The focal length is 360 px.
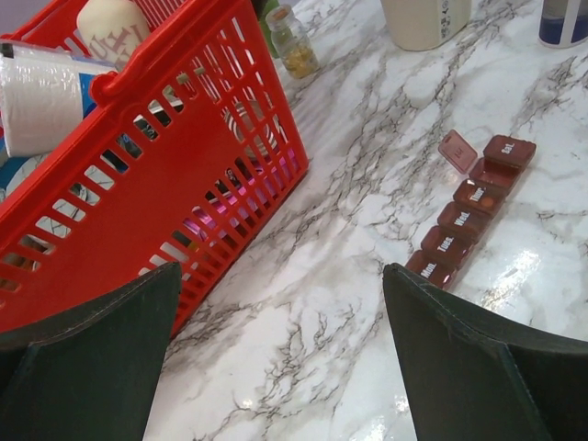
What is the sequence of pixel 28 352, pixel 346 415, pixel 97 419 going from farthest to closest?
pixel 346 415 → pixel 97 419 → pixel 28 352

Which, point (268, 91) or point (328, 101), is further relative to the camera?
point (328, 101)

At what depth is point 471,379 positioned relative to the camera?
74mm

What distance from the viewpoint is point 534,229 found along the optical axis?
0.32m

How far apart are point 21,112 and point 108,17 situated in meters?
0.16

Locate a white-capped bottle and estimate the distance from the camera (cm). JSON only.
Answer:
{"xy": [565, 18], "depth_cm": 37.1}

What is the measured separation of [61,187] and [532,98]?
0.45 metres

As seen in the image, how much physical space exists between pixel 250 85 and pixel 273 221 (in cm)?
16.9

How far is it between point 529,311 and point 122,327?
11.89 inches

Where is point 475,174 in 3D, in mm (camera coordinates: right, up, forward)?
(170, 48, 339)

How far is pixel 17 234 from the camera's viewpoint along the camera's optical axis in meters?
0.23

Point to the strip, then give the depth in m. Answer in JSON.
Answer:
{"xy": [469, 216], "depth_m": 0.320}

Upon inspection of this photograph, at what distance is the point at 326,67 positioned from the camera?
0.55 meters

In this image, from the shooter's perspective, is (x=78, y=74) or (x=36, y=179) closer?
(x=36, y=179)

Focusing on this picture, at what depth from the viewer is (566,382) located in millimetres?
50

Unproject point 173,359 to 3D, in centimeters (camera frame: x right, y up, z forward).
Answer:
(-13.7, -15.0, 39.7)

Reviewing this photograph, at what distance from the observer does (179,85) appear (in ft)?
0.88

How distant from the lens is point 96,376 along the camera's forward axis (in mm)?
88

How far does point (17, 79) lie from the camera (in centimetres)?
32.4
